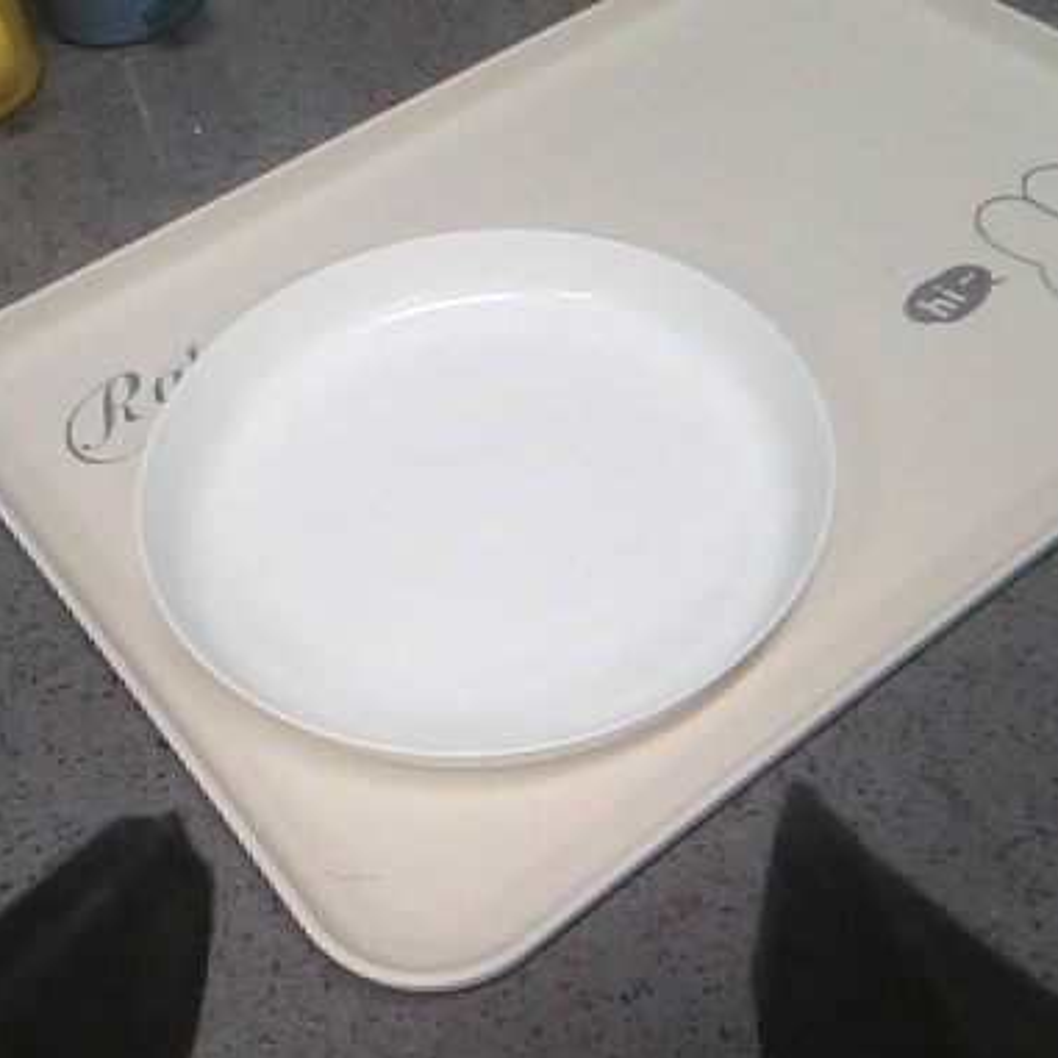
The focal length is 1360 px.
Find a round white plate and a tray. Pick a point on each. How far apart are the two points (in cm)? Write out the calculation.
Round white plate: pixel (490, 487), depth ≈ 37.9 cm
Tray: pixel (1026, 256), depth ≈ 41.9 cm
Offset across the image ≈ 18.0 cm
Depth offset = 41.9 - 37.9 = 4.0 cm
Distance = sqrt(offset across the image^2 + depth offset^2) = sqrt(18.0^2 + 4.0^2) = 18.4 cm
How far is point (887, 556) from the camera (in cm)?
35.6
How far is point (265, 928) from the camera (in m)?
0.309
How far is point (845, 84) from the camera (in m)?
0.481
